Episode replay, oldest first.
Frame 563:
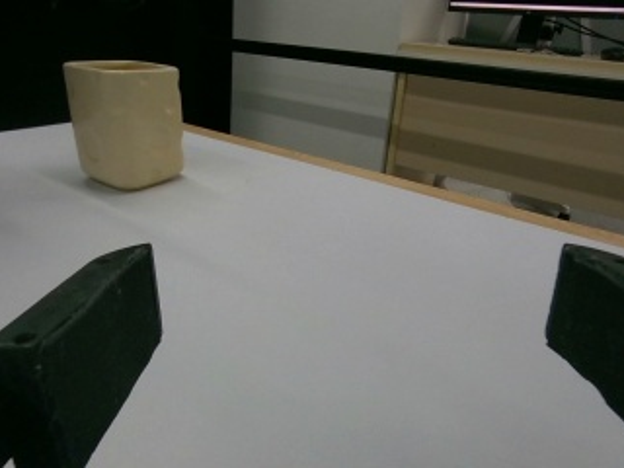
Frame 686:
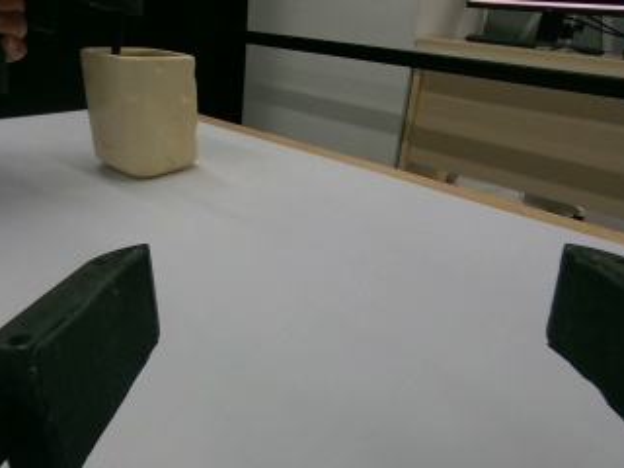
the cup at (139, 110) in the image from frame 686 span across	0.098 m
